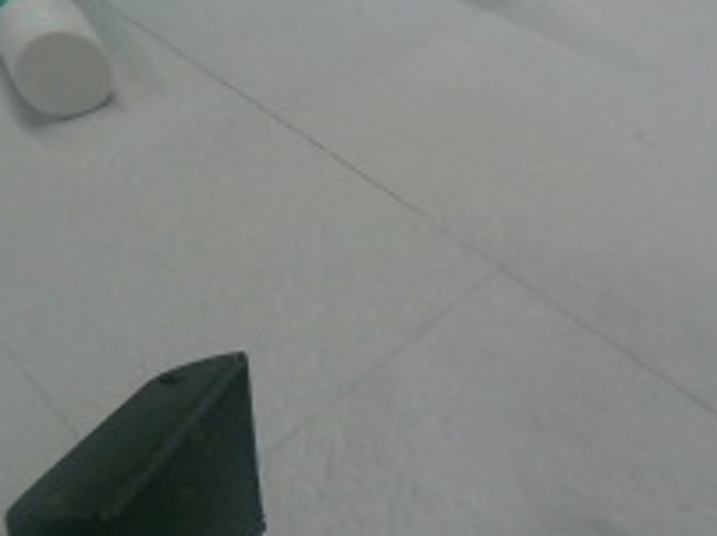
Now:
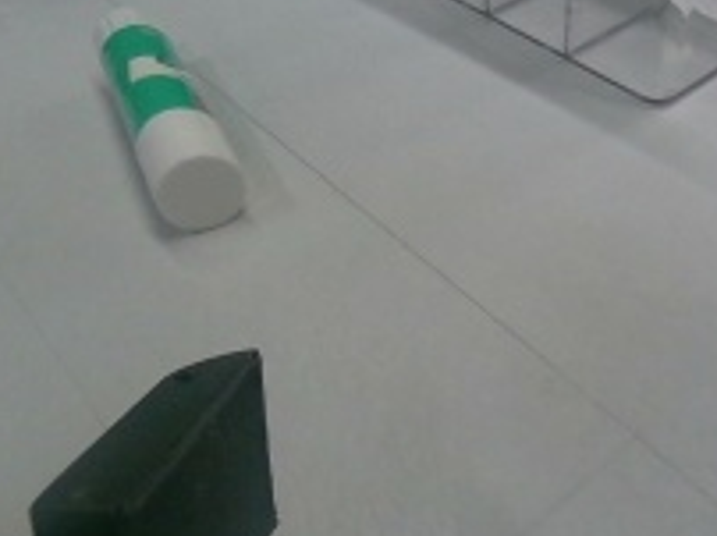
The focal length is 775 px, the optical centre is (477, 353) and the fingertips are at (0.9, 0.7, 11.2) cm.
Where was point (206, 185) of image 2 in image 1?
[69, 65]
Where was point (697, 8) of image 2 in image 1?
out of view
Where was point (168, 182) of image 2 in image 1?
[27, 60]
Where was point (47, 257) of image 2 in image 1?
out of view
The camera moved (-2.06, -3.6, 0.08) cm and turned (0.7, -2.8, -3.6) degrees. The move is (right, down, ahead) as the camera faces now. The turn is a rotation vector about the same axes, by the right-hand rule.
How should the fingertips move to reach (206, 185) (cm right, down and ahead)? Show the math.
Match in image 1: (69, 65)
Lens distortion: small
Corrected for the turn = (69, 65) rotated by (-0.7, 2.8, 3.6) degrees = (136, 59)
Shift in y = 59 - 185 = -126 px
Pixels from centre = 59 - 353 = -294 px
Depth = (focal length × move down - pixels from centre × move ahead) / shift = (775 × (-3.6) - (-294) × 0.08) / (-126) = (-2790 - (-23.52)) / (-126) = -2766.48 / (-126) = 22.0 cm
Right of the camera = (x - centre x) × depth / focal length = (206 - 477) × 22.0 / 775 = -7.7 cm
Down from the camera = (y - centre y) × depth / focal length = (185 - 353) × 22.0 / 775 = -4.8 cm
From the fingertips = (right, down, depth) - fingertips = (-7.7, -4.8, 22.0) - (0.9, 0.7, 11.2) = (-8.6, -5.5, 10.8) cm
Between the fingers? no
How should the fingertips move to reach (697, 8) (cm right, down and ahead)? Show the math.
Match in image 1: out of view, so can't triangulate
Estimated depth ≈ 23.9 cm
Right of the camera = (x - centre x) × depth / focal length = (697 - 477) × 23.9 / 775 = 6.8 cm
Down from the camera = (y - centre y) × depth / focal length = (8 - 353) × 23.9 / 775 = -10.6 cm
From the fingertips = (right, down, depth) - fingertips = (6.8, -10.6, 23.9) - (0.9, 0.7, 11.2) = (5.9, -11.3, 12.7) cm
Between the fingers? no
